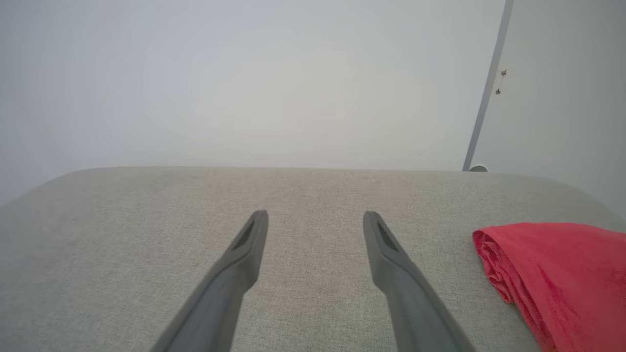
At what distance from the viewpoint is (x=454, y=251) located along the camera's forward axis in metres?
0.242

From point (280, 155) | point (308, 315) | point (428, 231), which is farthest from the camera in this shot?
point (280, 155)

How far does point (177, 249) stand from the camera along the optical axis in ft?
0.908

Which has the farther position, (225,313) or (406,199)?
(406,199)

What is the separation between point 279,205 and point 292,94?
1.039 feet

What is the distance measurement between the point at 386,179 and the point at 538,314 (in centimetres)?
24.4

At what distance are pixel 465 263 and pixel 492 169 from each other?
493mm

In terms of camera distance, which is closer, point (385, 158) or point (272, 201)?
point (272, 201)

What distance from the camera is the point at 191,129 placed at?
24.99 inches

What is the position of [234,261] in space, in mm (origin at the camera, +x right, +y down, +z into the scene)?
(-25, 22, 78)

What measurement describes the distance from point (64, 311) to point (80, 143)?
759mm

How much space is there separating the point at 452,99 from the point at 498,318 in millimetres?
438

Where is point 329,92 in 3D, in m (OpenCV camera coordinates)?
(0.035, -0.220, 0.522)

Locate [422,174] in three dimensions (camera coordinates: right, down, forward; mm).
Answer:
(177, -32, 390)

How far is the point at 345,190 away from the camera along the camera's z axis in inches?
13.85

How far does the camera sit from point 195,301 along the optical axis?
0.064 meters

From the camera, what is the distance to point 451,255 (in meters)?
0.237

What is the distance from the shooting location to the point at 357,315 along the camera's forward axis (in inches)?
7.69

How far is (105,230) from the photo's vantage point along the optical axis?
1.067ft

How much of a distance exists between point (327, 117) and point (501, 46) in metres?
0.366

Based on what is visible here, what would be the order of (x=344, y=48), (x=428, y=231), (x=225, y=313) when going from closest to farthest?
(x=225, y=313) → (x=428, y=231) → (x=344, y=48)

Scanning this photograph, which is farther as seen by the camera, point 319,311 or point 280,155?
point 280,155

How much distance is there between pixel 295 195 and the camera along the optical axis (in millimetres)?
349
